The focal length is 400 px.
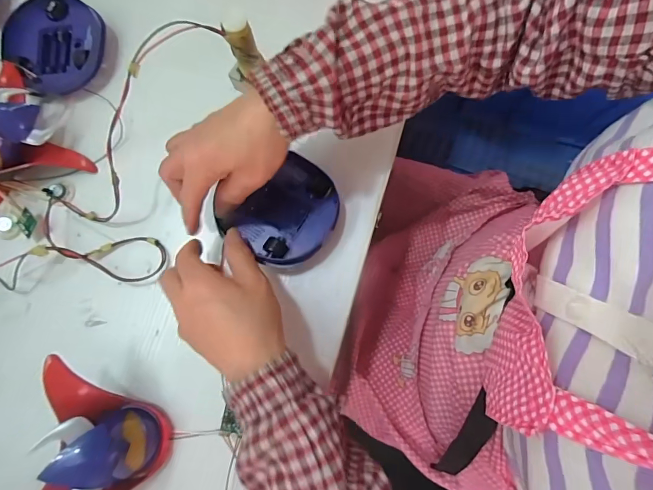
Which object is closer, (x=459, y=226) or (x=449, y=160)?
(x=459, y=226)

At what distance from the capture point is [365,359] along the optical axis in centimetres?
50.6

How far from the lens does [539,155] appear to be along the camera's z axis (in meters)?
0.76

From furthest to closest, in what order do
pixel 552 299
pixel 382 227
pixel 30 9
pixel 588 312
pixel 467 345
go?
pixel 382 227, pixel 30 9, pixel 467 345, pixel 552 299, pixel 588 312

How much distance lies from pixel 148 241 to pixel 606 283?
0.37 meters

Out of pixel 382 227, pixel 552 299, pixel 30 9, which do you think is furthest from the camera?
pixel 382 227

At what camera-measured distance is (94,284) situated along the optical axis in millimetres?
385

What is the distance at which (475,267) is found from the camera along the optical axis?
1.263 ft

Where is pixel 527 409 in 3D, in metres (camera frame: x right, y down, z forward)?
(0.115, 0.094, 0.230)

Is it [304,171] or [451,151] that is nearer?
[304,171]

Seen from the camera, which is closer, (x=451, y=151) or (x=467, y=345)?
(x=467, y=345)

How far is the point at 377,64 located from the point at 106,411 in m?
0.33

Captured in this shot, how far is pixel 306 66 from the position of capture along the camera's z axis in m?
0.26

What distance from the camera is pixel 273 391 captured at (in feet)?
0.87

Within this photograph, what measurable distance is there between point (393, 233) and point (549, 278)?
31.9 centimetres

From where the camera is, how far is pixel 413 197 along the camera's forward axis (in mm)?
580

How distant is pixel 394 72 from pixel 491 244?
7.96 inches

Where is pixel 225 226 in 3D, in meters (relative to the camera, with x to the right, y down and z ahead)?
(-0.092, -0.017, 0.368)

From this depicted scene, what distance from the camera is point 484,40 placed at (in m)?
0.27

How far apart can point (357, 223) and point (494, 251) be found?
0.438ft

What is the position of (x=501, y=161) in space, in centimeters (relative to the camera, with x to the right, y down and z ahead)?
(34.6, -16.5, 77.2)

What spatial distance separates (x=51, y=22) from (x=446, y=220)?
513 mm

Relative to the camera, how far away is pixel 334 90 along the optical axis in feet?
0.86
